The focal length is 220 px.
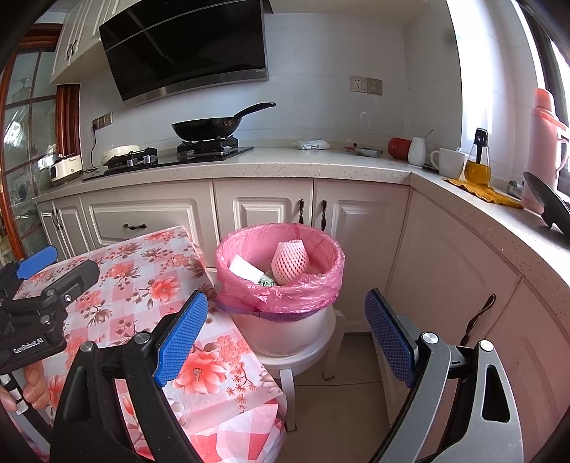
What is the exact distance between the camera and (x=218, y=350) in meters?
0.285

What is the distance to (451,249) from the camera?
369 mm

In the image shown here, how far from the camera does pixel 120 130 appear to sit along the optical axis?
3.411ft

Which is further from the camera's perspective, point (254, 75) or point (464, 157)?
point (254, 75)

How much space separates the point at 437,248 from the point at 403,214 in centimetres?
20.3

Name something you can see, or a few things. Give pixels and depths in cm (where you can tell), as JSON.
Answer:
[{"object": "white stool", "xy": [303, 360], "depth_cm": 42.8}, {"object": "pink thermos", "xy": [545, 150]}, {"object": "green scrap", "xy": [266, 281]}, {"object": "oil bottle", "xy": [477, 160]}, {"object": "floral-cloth table", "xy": [143, 285], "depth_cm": 40.2}, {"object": "pink foam fruit net", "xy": [290, 262]}]

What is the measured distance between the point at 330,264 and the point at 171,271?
35.6 cm

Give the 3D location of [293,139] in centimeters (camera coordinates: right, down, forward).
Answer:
(3.5, -49.5, 105.7)

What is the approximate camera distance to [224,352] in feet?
0.929

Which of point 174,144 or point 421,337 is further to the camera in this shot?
point 174,144

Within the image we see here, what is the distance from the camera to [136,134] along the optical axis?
1.054m

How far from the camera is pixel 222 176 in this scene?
22.64 inches

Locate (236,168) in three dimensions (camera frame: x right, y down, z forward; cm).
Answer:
(-13.7, -17.8, 56.2)

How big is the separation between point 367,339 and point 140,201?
3.754 ft

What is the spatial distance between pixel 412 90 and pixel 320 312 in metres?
1.124

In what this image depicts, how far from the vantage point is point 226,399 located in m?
0.216

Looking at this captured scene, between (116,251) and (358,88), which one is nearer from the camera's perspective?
(116,251)

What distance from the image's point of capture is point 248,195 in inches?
24.51
